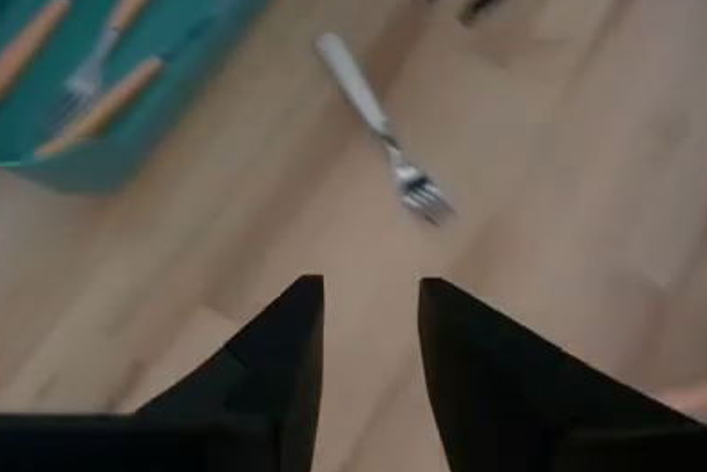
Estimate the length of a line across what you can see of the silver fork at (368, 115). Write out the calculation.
True size ≈ 16.6 cm
Edge pixels: (318, 38), (438, 222)
Size in the image = √((438 - 318)² + (222 - 38)²) = 220 px
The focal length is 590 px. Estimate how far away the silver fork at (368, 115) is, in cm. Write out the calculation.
Depth = focal length × true size / size in the image = 590 × 16.6 / 220 = 44.5 cm
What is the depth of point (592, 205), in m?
0.424
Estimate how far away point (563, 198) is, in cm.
42.4
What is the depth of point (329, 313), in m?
0.394
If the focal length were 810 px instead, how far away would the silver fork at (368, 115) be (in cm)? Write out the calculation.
Depth = focal length × true size / size in the image = 810 × 16.6 / 220 = 61.1 cm
